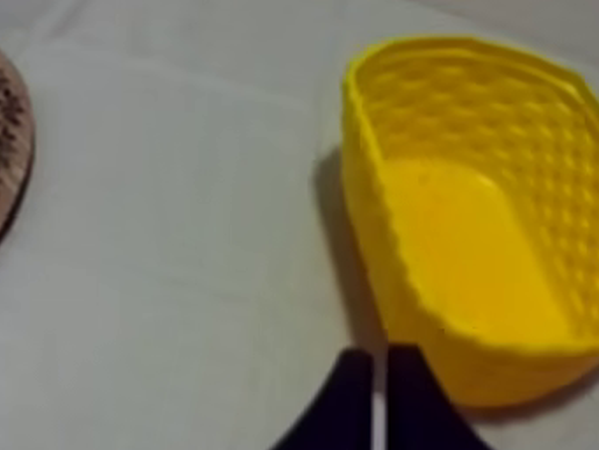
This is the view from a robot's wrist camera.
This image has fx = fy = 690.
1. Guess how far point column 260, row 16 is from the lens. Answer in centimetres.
~55.5 cm
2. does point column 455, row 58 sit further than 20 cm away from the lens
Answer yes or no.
yes
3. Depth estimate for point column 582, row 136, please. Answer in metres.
~0.416 m
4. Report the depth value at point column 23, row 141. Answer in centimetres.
~41.5 cm
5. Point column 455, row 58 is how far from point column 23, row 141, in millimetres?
~283 mm
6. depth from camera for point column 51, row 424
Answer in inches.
~12.8 in
